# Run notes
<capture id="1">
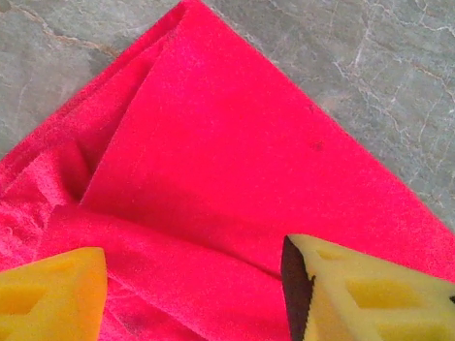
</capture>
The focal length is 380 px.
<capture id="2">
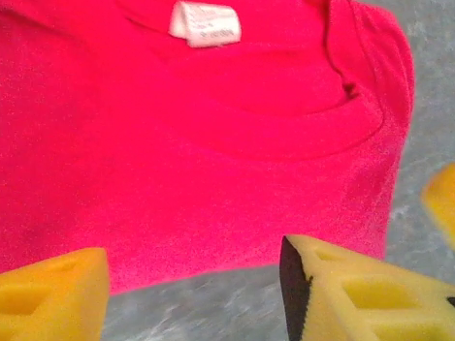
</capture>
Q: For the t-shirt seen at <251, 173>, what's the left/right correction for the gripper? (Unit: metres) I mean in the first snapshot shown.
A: Right 0.026 m.
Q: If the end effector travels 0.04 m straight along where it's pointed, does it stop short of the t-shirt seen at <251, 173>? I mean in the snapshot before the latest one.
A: Yes.
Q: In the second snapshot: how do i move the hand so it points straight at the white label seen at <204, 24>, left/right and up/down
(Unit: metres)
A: Right 0.005 m, then up 0.033 m.
